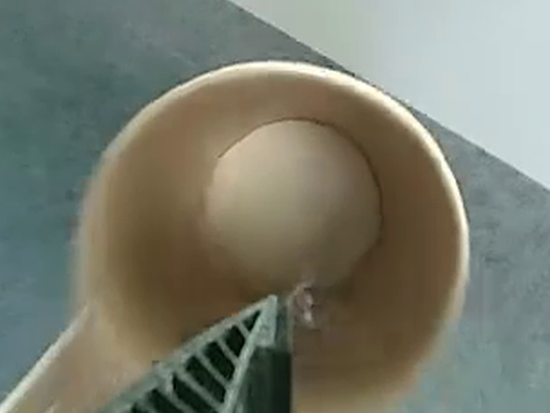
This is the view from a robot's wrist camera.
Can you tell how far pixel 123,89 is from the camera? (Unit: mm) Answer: 488 mm.
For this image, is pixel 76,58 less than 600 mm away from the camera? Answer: Yes.
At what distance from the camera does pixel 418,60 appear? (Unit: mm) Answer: 478 mm.
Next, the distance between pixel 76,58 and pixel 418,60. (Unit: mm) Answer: 205 mm.
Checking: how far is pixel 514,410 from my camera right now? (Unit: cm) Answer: 39.9 cm.
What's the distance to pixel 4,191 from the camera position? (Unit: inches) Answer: 17.5 in.
